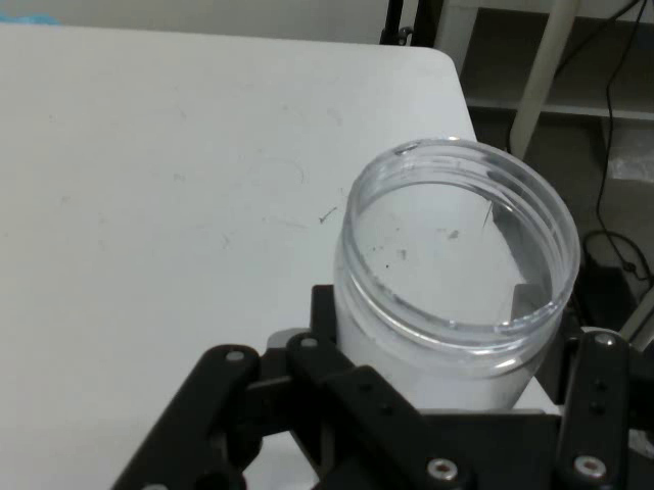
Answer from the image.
[request] How far away from the viewer does the point at column 166, row 186 sit? Report lengths in m.
[reply] about 0.495 meters
[request] How far away from the viewer does the point at column 197, row 90 sit? Report lengths in m.
[reply] about 0.581 meters
[request] How far away from the viewer does the point at column 140, row 287 sit? Report lengths in m.
[reply] about 0.427 meters
[request] How far away from the viewer does the point at column 156, row 91 sit? Report lengths in m.
[reply] about 0.575 meters
